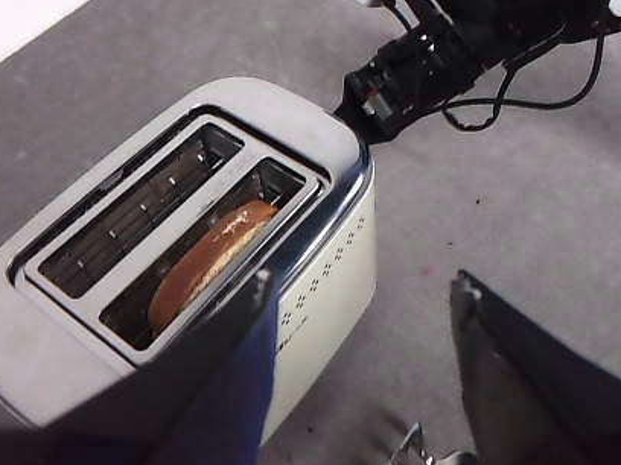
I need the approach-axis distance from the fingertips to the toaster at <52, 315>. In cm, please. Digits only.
21.3
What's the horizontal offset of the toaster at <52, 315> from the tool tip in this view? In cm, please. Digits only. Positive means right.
-17.3
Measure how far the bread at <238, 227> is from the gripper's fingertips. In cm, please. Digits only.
29.6
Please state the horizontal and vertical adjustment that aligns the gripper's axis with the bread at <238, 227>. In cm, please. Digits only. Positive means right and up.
-7.7, -11.5
